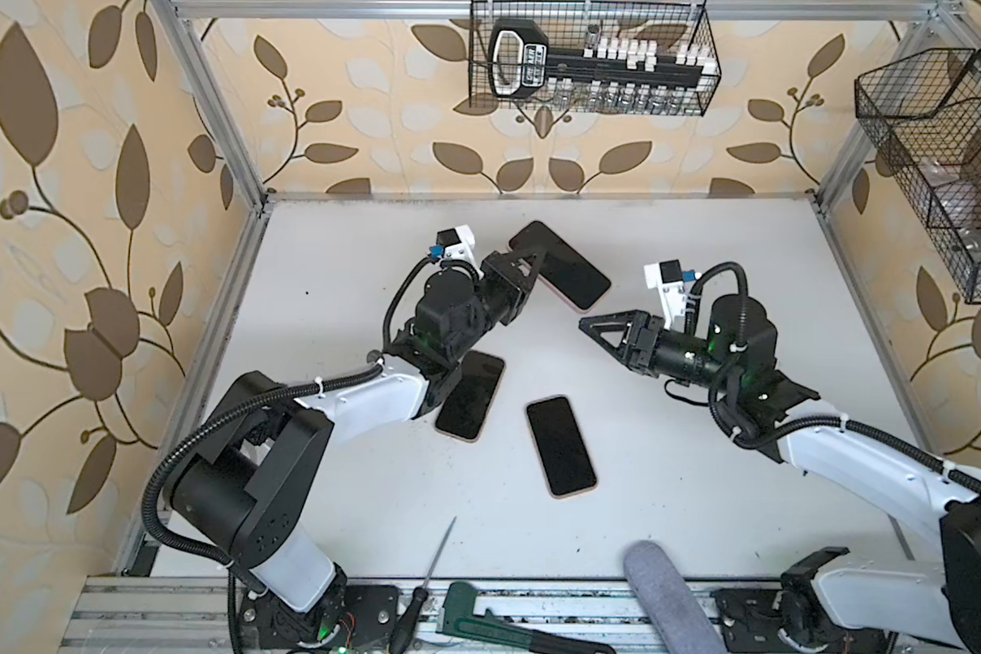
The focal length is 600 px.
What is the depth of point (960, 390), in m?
0.904
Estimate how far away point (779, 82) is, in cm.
106.2
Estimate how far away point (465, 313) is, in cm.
67.8
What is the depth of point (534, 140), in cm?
115.9
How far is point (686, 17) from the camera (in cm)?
93.0
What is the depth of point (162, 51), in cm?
95.5
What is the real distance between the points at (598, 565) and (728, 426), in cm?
28.4
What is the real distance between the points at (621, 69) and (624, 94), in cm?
5.6
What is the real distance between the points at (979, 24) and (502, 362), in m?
0.870
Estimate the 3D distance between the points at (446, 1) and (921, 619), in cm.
93.2
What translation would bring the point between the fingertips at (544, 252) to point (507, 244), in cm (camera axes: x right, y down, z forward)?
-5.1, -1.1, -0.8
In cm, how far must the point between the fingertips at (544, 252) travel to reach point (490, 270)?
10.9
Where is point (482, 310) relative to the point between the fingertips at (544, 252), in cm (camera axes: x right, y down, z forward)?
-8.2, 7.3, -9.0
